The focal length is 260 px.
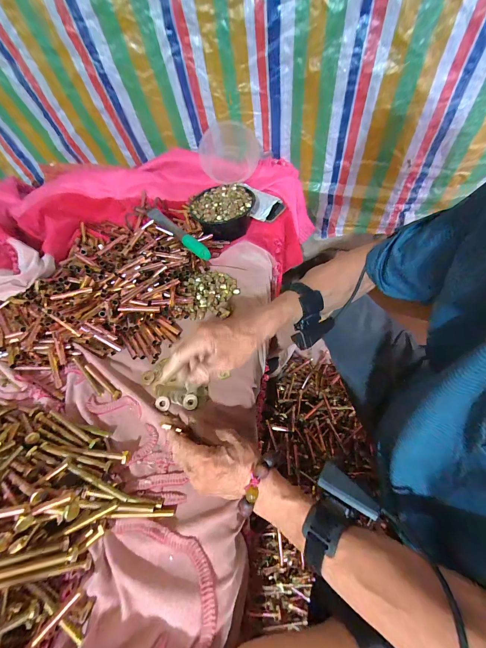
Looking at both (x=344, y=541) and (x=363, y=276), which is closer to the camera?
(x=344, y=541)

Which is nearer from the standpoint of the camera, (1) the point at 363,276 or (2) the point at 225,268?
(1) the point at 363,276

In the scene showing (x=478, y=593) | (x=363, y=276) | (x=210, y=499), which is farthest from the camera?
(x=363, y=276)

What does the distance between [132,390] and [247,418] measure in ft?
0.661

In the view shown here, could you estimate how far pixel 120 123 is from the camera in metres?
0.778

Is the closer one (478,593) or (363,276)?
(478,593)

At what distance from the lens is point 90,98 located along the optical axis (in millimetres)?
724

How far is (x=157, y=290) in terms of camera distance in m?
0.537

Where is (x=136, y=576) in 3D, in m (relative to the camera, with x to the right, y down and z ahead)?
(-0.122, 0.290, 0.300)

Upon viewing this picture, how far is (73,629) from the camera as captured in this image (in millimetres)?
279

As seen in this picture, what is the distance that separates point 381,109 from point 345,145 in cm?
11.3

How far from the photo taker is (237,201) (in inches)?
25.73

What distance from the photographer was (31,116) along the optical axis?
78.3 centimetres

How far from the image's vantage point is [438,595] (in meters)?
0.218

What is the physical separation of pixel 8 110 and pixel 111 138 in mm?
291

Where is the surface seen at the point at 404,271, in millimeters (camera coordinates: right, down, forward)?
(199, -64, 323)

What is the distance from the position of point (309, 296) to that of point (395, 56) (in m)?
0.671

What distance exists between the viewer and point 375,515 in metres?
0.279

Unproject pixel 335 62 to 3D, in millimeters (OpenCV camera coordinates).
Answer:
(227, -640, 640)

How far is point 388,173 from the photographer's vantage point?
2.537 ft

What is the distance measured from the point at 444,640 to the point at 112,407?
460 millimetres

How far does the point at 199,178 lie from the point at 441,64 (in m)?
0.653

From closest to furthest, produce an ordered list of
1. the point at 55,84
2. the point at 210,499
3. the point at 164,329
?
the point at 210,499, the point at 164,329, the point at 55,84
